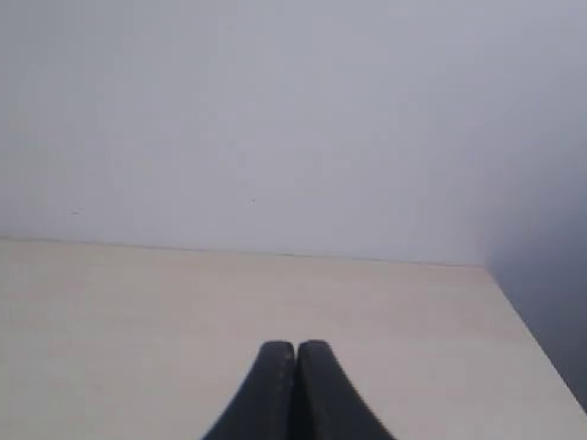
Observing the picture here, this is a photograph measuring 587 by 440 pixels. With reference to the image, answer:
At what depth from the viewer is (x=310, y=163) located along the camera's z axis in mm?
668

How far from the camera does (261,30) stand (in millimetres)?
580

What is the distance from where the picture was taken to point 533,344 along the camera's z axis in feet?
2.161

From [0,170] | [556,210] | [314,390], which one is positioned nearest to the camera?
[314,390]

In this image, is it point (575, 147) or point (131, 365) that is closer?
point (131, 365)

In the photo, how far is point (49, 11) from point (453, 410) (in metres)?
0.538

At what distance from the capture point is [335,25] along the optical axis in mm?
581

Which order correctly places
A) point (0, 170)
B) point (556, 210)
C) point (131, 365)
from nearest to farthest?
point (131, 365) → point (0, 170) → point (556, 210)

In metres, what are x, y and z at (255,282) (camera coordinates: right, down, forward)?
(-0.045, 0.074, 0.687)

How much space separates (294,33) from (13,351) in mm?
404

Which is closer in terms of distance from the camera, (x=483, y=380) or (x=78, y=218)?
(x=483, y=380)

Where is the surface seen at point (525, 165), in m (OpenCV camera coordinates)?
(0.271, -0.064, 0.686)

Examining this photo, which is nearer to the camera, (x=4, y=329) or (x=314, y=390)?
(x=314, y=390)

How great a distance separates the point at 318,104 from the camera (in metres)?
0.628

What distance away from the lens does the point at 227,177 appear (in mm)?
673

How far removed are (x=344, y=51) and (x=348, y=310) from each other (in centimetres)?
28.2

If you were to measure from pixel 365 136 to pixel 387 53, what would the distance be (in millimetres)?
95

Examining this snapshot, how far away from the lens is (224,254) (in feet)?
2.384

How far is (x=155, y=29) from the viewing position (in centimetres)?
57.3

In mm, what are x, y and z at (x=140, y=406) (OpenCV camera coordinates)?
(-134, 163, 513)

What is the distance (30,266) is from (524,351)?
21.83 inches

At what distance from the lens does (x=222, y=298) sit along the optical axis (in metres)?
0.653

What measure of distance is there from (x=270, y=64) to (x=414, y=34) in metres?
0.147
